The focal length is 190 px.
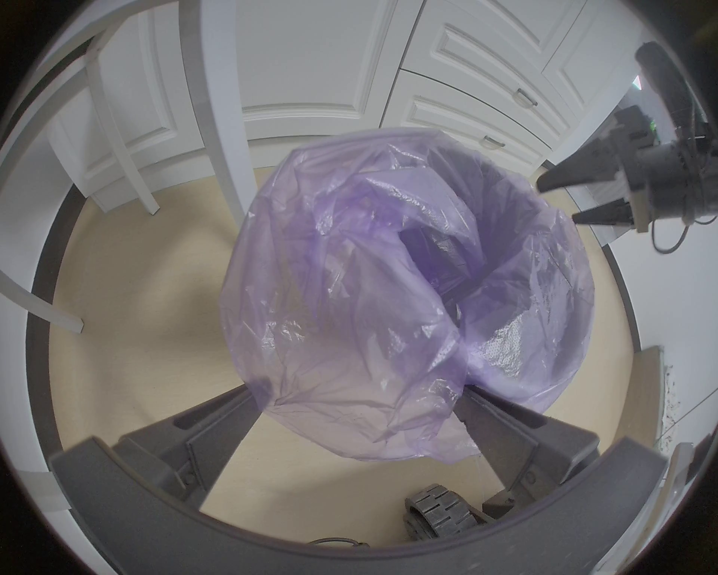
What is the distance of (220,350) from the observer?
0.825ft

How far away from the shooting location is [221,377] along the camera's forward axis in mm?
237

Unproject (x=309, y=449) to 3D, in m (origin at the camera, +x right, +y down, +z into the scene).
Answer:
(-0.071, 0.234, 0.228)

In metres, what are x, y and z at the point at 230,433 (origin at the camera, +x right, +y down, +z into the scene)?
(-0.049, 0.056, 0.055)

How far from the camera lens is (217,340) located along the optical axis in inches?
10.06

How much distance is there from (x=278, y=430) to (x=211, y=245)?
34.0cm

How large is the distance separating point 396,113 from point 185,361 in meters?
0.647

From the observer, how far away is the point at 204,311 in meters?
0.265

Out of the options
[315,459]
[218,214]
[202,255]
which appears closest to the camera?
[315,459]

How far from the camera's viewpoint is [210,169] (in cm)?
35.2

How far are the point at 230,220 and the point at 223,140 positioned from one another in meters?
0.277

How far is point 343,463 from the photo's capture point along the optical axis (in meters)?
0.228

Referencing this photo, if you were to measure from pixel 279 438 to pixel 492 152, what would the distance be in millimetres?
938

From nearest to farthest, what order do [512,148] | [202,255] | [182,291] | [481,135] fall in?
1. [182,291]
2. [202,255]
3. [481,135]
4. [512,148]

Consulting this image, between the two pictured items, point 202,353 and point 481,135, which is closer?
point 202,353

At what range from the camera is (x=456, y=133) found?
0.419 m

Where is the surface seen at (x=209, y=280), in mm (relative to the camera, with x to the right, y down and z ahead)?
(-256, -15, 286)

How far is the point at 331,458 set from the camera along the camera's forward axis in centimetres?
22.8

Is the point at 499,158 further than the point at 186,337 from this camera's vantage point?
Yes

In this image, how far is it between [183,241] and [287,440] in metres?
0.405

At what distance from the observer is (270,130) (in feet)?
1.056

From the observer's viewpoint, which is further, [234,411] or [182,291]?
[182,291]

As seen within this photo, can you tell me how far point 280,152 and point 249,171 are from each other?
33.2 cm
